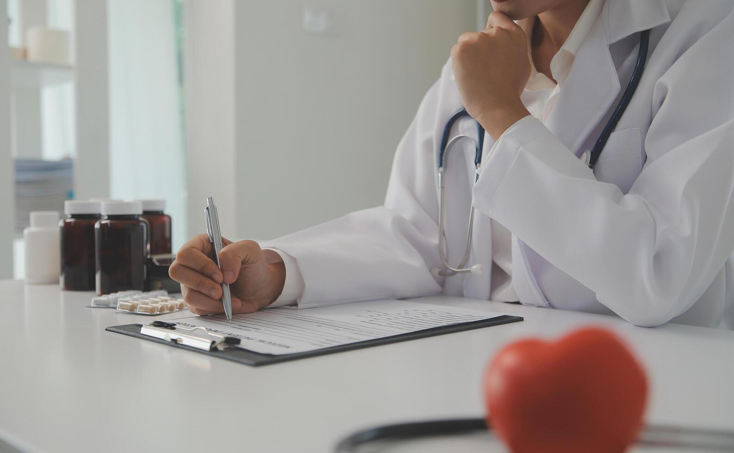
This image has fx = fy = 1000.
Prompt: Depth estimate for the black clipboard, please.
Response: about 0.787 m

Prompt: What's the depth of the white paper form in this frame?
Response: about 0.934 m

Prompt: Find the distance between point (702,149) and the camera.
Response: about 0.938 m

